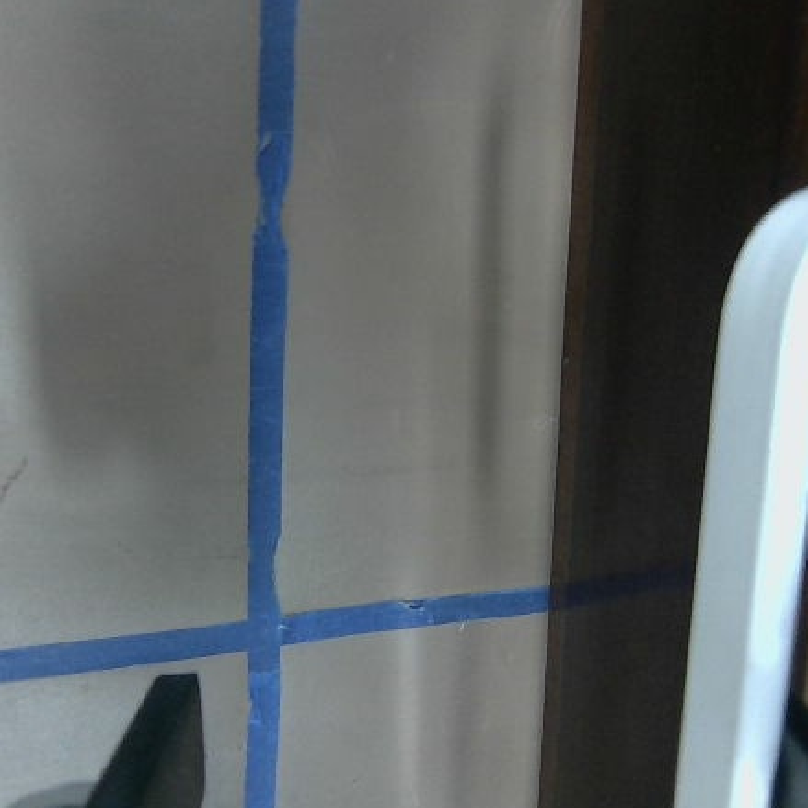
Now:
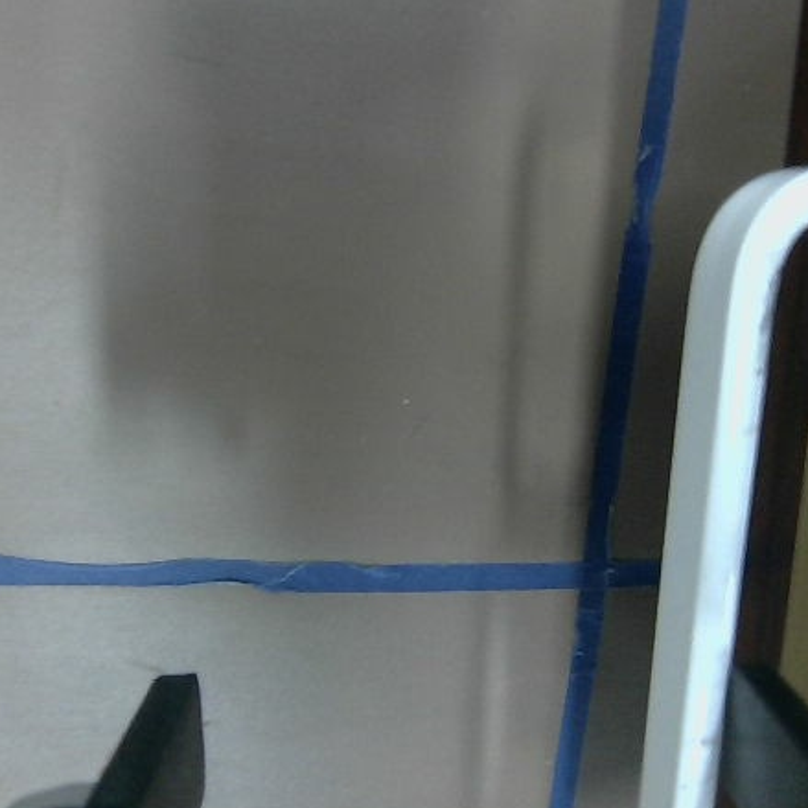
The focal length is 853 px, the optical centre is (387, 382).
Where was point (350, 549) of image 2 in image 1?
out of view
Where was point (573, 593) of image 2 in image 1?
[241, 656]
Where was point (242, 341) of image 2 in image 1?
out of view
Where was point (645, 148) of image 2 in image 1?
[264, 134]
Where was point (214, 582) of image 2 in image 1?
out of view
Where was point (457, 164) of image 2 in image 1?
[16, 164]
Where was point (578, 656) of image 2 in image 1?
[256, 725]
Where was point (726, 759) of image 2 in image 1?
on the gripper
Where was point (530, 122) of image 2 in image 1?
[110, 108]
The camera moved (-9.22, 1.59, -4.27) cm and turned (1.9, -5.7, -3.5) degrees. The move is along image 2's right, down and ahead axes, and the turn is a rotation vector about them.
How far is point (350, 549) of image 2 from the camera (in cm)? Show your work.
In image 1: out of view, so can't triangulate
Estimated depth ~ 28.9 cm
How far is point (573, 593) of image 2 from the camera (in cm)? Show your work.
In image 1: (241, 656)
Lens distortion: small
With the camera's turn undone = (241, 656) rotated by (-1.9, 5.7, 3.5) degrees = (309, 677)
Disparity in x = 309 - 573 = -264 px
Pixels from centre = 309 - 387 = -78 px
Depth = (focal length * move right - pixels from centre * move ahead) / disparity = (853 * (-9.22) - (-78) * (-4.27)) / (-264) = (-7864.66 - 333.06) / (-264) = -8197.72 / (-264) = 31.1 cm
